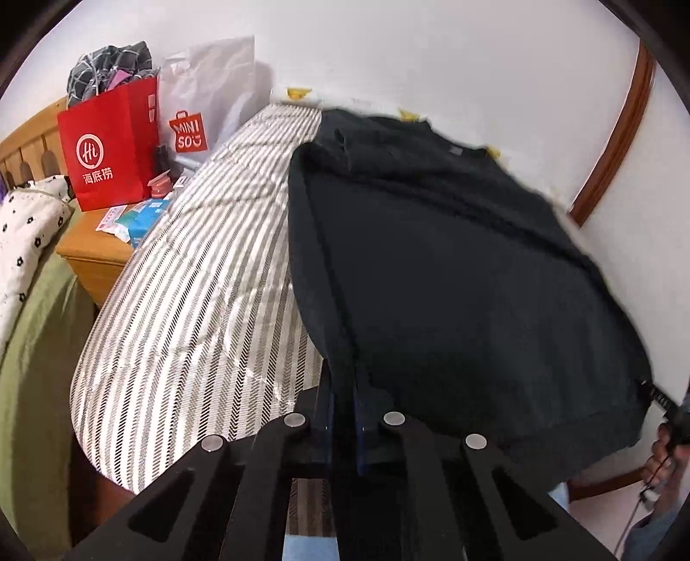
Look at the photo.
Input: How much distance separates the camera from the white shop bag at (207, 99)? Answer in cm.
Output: 35.4 cm
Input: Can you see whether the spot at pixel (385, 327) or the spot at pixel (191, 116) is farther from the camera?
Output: the spot at pixel (191, 116)
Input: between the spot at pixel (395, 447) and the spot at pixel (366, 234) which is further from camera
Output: the spot at pixel (366, 234)
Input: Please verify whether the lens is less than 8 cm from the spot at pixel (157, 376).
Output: no
